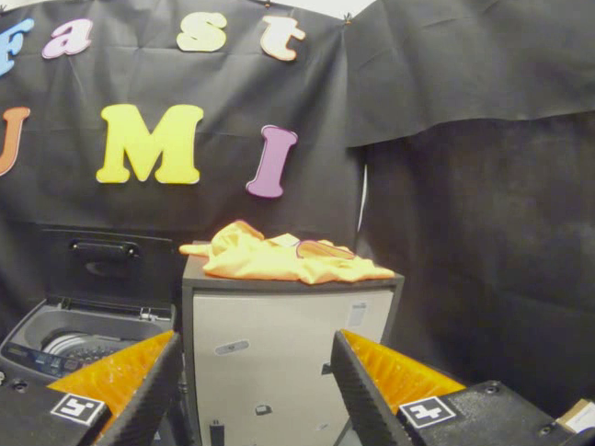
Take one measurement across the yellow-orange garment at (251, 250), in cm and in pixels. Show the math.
Physical span ≈ 37.3 cm
Opposite edges: (183, 245), (368, 260)
Span in the image = √((368 − 183)² + (260 − 245)²) = 186 px
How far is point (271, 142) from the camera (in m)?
1.050
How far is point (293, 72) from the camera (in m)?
1.024
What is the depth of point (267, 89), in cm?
101.0
